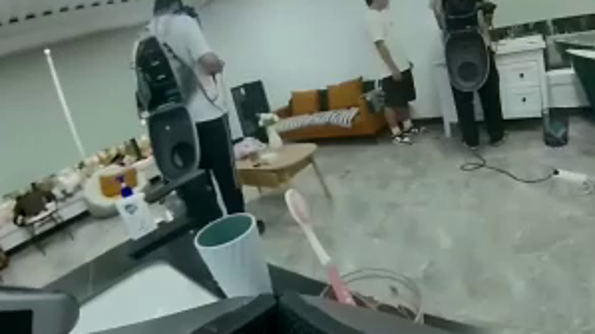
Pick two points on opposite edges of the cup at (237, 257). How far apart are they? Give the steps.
Physical span: about 6.9 cm
Edges: (208, 264), (264, 251)
Apparent span = sqrt((264 - 208)^2 + (264 - 251)^2) = 57 px
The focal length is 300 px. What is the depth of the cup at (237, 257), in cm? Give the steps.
Depth = focal length * physical span / apparent span = 300 * 6.9 / 57 = 36.3 cm
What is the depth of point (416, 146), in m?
2.806
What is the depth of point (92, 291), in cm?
53.4
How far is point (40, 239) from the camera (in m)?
3.358
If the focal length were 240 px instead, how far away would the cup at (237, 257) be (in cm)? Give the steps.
Depth = focal length * physical span / apparent span = 240 * 6.9 / 57 = 29.1 cm
